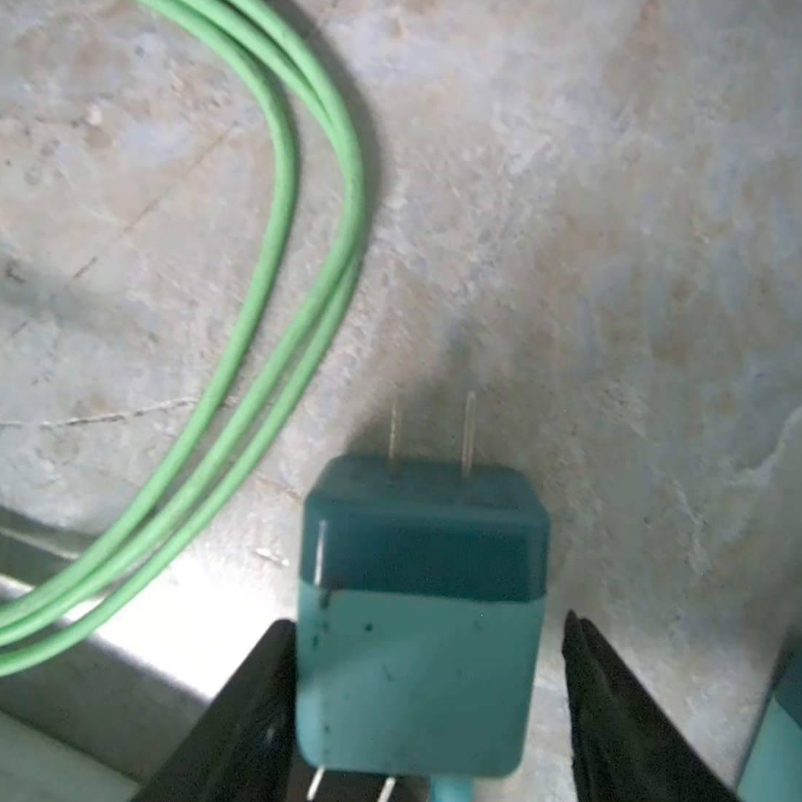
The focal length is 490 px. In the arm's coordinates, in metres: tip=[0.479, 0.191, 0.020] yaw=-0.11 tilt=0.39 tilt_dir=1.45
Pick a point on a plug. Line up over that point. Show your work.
Plug: pixel (420, 564)
Spot straight below the gripper: (422, 647)
Offset right in the picture ≈ 0.000 m
Offset up in the picture ≈ 0.022 m
Picture right, in the arm's axes = (cos(yaw), sin(yaw)) = (cos(-0.11), sin(-0.11)) = (0.994, -0.110)
Picture up, in the arm's axes = (-sin(yaw), cos(yaw)) = (0.110, 0.994)
Move = offset right * picture right + offset up * picture up = 0.000 * (0.994, -0.110) + 0.022 * (0.110, 0.994) = (0.002, 0.022) m
Goal = tip + move = (0.479, 0.191) + (0.002, 0.022) = (0.481, 0.213) m
Distance to move = sqrt(0.002^2 + 0.022^2) = 0.022 m
Already lined up (within 0.02 m)? 0.022 >= 0.02, so no
